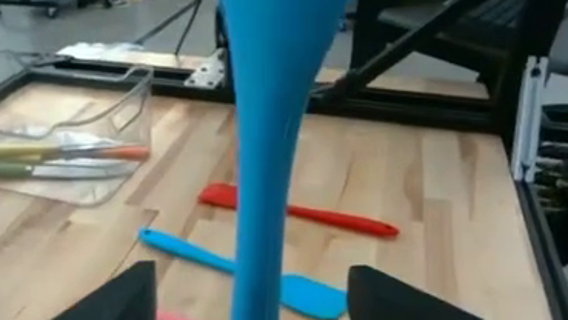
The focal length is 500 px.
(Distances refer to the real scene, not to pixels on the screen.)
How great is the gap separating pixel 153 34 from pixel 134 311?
355.4 cm

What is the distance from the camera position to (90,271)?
0.426 meters

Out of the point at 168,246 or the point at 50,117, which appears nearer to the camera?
the point at 168,246

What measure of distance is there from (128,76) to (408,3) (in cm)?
55.7

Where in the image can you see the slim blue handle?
(250, 193)

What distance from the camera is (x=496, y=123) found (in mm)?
712

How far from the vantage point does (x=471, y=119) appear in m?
0.722

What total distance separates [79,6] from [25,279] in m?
3.996

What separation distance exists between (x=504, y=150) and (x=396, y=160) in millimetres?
146

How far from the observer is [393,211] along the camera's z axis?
21.70 inches

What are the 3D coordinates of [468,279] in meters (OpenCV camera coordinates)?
(0.162, 0.107, 0.466)

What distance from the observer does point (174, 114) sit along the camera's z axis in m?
0.718

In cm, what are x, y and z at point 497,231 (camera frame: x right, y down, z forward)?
(21.1, 7.3, 53.2)

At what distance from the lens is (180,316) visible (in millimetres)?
390

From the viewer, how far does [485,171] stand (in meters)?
0.633

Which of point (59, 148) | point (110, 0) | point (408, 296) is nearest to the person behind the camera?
point (408, 296)

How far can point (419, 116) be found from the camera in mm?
727
